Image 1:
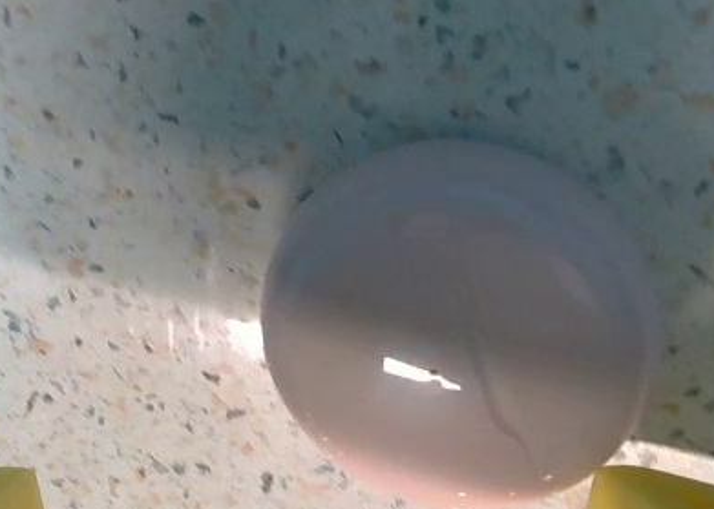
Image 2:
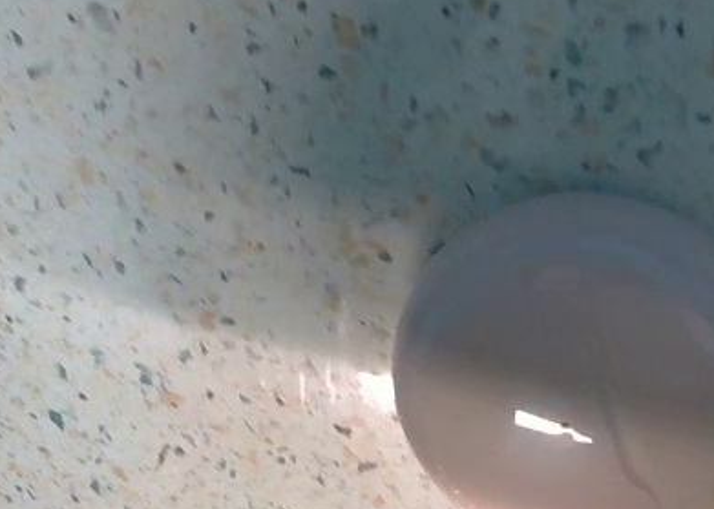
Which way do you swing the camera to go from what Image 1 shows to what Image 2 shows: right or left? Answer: Left.
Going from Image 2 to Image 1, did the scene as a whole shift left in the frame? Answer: Yes.
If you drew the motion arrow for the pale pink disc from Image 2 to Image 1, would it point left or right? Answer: Left.
